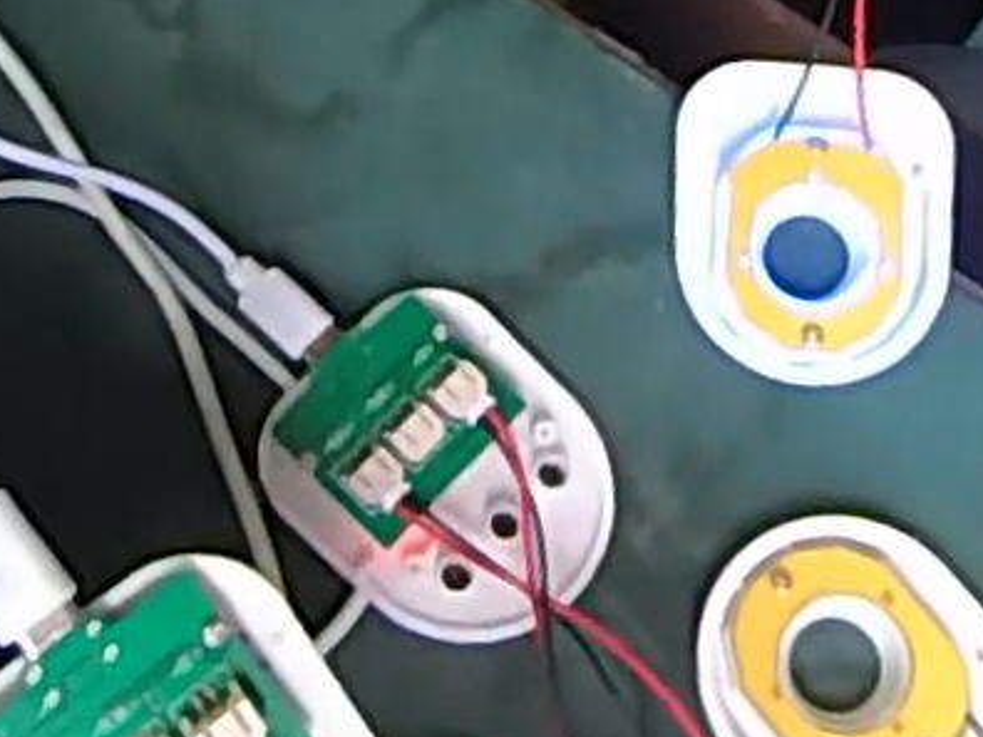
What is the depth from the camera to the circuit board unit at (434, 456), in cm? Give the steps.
Edge pixels: (317, 343), (574, 602)
Real size parallel to the image plane ≈ 6.2 cm
Size in the image = √((574 − 317)² + (602 − 343)²) = 365 px
Focal length ≈ 1690 px
Distance = focal length × real size ÷ size in the image = 1690 × 6.2 ÷ 365 = 28.7 cm
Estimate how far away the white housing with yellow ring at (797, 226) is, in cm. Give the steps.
Edge pixels: (813, 63), (813, 389)
Real size parallel to the image plane ≈ 5.9 cm
Size in the image = 389 − 63 = 326 px
Distance = focal length × real size ÷ size in the image = 1690 × 5.9 ÷ 326 = 30.6 cm
